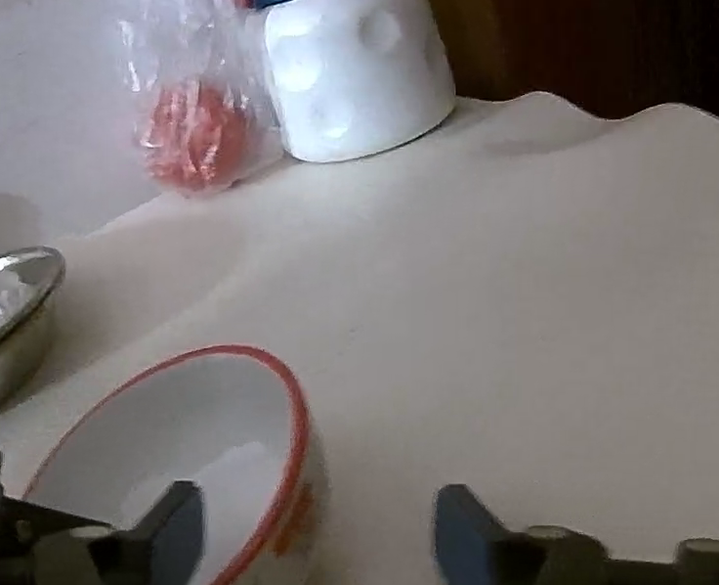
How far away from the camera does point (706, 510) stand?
0.149 metres

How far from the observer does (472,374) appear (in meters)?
0.220

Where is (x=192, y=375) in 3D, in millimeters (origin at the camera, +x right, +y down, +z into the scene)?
(-40, 20, 172)

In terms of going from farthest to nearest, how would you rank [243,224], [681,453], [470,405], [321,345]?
1. [243,224]
2. [321,345]
3. [470,405]
4. [681,453]

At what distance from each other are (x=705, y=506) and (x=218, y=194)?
35.0 cm

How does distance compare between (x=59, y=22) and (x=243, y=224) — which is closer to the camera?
(x=243, y=224)

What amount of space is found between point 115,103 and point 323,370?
298 millimetres

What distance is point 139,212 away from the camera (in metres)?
0.464

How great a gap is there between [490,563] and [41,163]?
1.400 ft

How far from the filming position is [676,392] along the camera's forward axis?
184 millimetres

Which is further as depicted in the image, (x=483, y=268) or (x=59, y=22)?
(x=59, y=22)

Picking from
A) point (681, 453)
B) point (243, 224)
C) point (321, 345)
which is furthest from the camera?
point (243, 224)

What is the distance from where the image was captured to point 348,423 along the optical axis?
0.715 ft

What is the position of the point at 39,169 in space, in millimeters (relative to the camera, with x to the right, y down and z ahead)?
(-208, -82, 436)

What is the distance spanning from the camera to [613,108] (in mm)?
513

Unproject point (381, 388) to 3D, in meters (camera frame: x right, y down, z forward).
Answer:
(0.007, 0.030, 0.228)

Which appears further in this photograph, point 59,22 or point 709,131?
point 59,22

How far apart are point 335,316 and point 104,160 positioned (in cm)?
26.4

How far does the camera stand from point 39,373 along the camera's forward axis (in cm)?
31.1

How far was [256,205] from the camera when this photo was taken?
0.400m

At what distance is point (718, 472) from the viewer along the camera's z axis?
157mm

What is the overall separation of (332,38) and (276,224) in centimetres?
10.5

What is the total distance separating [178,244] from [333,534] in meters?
0.248
